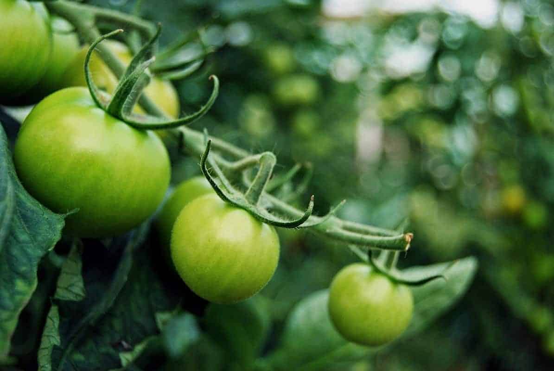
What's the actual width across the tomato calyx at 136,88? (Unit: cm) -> roughly 4.7 centimetres
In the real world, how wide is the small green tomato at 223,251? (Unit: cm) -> roughly 4.1 centimetres
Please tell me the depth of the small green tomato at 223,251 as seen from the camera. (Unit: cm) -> roughly 30.5 centimetres
